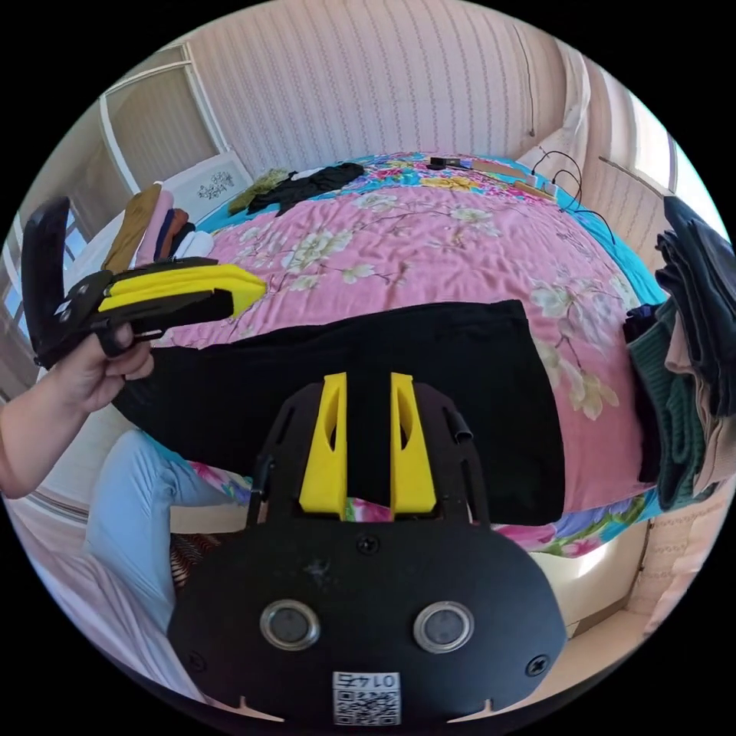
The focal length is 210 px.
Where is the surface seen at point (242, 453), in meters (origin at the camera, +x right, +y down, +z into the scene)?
(-0.168, 0.101, 0.245)

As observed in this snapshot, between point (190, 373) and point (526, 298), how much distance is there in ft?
1.951

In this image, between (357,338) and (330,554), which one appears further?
(357,338)

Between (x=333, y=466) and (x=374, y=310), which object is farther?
(x=374, y=310)

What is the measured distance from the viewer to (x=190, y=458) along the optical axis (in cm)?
26.6

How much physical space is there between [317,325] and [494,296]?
270mm

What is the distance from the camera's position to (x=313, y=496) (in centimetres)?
6.1

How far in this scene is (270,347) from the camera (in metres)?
0.297

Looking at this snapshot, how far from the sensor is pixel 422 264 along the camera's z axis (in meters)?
0.348

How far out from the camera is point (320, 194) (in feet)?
2.410

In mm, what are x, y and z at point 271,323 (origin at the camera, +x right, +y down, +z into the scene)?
(-173, -94, 351)

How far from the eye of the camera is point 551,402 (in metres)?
0.198

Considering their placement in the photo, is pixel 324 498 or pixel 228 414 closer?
pixel 324 498

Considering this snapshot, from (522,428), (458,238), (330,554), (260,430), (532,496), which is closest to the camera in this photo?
(330,554)

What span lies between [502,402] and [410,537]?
0.707ft

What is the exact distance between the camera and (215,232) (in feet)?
2.782

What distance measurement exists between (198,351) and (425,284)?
44.0 cm

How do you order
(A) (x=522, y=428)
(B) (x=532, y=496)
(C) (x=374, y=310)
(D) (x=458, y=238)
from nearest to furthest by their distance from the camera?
(B) (x=532, y=496)
(A) (x=522, y=428)
(C) (x=374, y=310)
(D) (x=458, y=238)

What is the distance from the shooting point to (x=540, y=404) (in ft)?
0.657

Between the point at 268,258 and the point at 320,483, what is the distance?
62.5cm

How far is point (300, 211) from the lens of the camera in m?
0.611

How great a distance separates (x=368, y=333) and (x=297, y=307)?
0.157 meters

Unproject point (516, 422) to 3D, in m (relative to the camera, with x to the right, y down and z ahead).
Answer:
(0.159, 0.050, 0.198)
